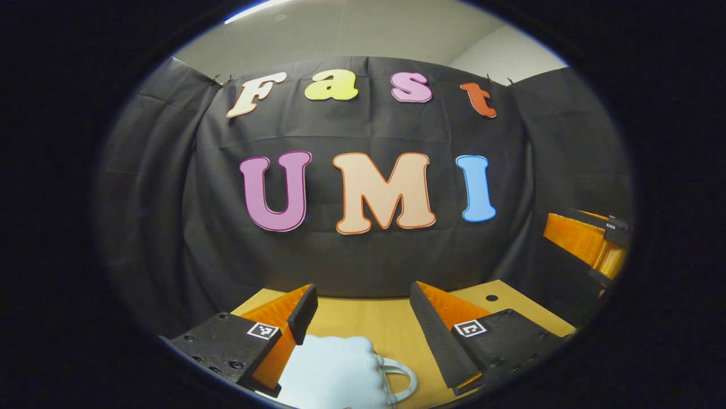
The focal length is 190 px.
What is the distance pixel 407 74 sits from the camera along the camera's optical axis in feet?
1.884

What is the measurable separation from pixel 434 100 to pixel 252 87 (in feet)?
2.782

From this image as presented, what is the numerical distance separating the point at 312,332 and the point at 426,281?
0.451 m

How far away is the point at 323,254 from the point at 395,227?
269mm

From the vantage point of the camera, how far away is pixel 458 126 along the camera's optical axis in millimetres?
577

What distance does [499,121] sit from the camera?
575 mm

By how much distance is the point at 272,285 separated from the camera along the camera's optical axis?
64.4 centimetres

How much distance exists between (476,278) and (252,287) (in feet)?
3.242

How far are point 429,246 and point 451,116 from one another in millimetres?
584

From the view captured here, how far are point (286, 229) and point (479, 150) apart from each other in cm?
81.0

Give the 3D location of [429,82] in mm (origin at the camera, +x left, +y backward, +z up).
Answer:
(-296, -574, 631)

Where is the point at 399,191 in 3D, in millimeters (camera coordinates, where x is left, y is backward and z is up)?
(-119, -579, 61)

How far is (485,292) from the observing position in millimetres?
548

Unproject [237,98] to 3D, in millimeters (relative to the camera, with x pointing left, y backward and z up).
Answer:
(610, -566, 609)

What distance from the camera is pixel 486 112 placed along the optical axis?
57.6 centimetres

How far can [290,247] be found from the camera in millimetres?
607

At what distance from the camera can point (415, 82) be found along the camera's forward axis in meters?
0.575

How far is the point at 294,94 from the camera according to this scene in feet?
1.873

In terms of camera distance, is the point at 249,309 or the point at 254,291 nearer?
the point at 249,309
